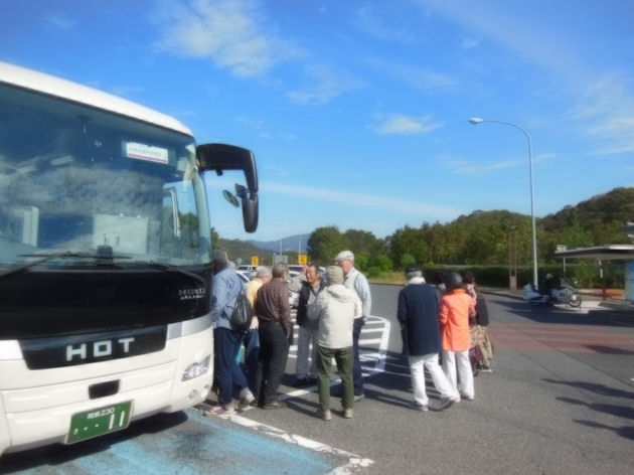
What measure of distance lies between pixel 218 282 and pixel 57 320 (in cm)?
233

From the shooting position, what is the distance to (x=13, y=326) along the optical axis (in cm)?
364

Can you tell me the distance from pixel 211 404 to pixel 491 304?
20.3 m

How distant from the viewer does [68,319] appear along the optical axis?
3.95 m

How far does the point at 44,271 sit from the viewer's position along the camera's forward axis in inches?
150

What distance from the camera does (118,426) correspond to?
4.23 m

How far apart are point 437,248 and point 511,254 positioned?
18002mm

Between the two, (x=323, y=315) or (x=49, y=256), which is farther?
(x=323, y=315)

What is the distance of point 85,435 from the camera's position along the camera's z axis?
4.02m

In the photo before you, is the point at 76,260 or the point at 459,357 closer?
the point at 76,260

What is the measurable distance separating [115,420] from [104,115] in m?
2.57

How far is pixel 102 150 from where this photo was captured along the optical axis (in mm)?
4543

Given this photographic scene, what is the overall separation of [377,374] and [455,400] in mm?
2214

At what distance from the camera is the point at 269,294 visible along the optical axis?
630 cm

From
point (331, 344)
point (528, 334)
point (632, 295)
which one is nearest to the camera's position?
point (331, 344)

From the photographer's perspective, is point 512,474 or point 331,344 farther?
point 331,344

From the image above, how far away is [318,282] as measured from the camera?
25.0 feet

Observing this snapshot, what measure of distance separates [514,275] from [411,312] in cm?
3208

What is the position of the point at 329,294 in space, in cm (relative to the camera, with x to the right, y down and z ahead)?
(14, 65, 605)

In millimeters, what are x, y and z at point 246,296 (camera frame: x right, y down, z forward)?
(-847, 703, 6309)

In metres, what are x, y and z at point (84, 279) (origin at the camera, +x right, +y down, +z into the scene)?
(-1.78, 0.32, 4.04)

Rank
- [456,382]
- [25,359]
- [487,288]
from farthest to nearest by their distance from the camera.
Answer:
[487,288] > [456,382] > [25,359]

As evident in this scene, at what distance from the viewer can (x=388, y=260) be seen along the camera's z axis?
5906 cm
